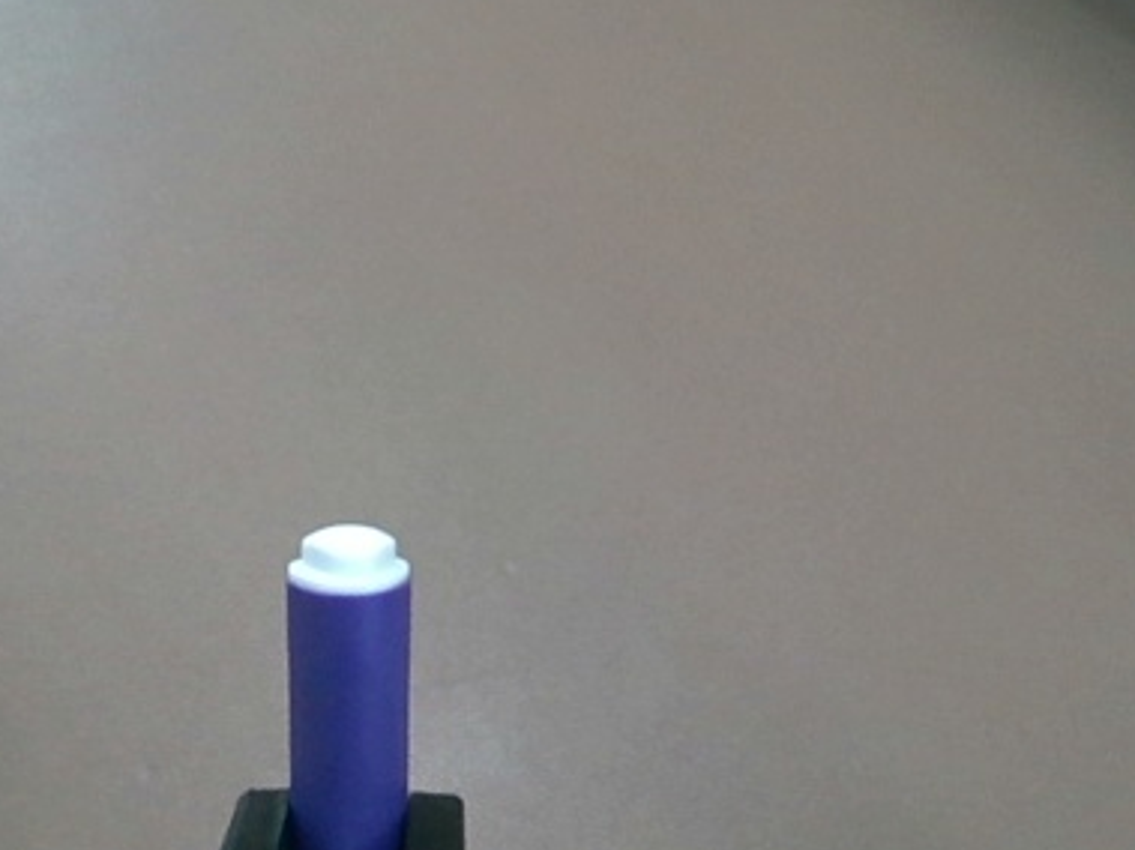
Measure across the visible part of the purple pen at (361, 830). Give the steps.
Real span ≈ 1.3 cm
Endpoints: (294, 830), (402, 830)
Span in pixels = 402 − 294 = 108 px
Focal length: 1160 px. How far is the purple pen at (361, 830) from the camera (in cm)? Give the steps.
Distance = focal length × real span / span in pixels = 1160 × 1.3 / 108 = 14.0 cm
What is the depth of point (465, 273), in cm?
39.0
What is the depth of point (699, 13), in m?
0.48
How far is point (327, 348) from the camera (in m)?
0.37
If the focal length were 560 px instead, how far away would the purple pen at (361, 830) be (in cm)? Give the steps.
Distance = focal length × real span / span in pixels = 560 × 1.3 / 108 = 6.7 cm
